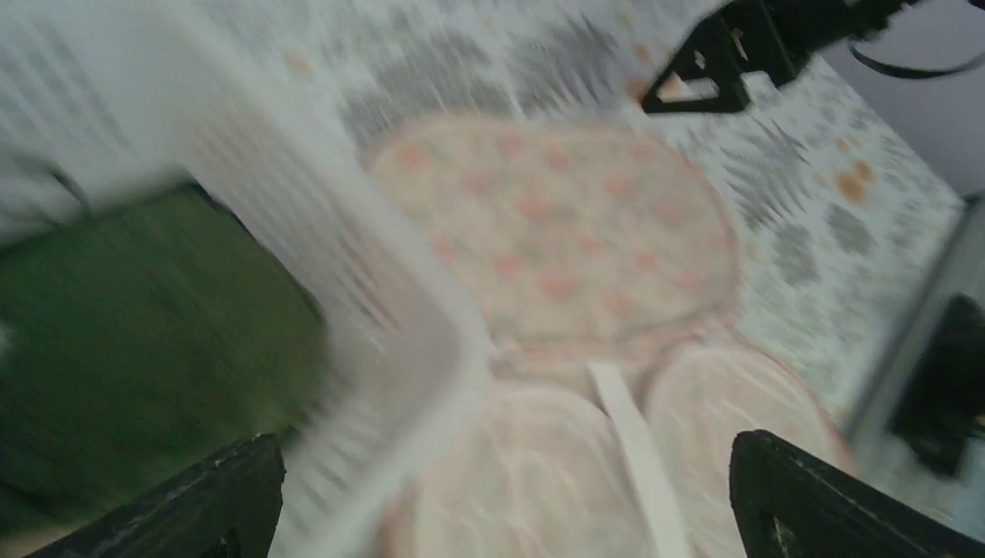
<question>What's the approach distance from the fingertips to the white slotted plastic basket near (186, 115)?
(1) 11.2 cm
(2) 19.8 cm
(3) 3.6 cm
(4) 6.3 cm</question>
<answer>(2) 19.8 cm</answer>
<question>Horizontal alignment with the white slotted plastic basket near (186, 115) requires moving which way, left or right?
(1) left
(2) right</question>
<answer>(1) left</answer>
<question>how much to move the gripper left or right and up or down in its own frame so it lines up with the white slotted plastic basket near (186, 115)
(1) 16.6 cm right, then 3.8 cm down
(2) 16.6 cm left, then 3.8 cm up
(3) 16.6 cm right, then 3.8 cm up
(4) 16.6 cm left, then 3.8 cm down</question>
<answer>(2) 16.6 cm left, then 3.8 cm up</answer>
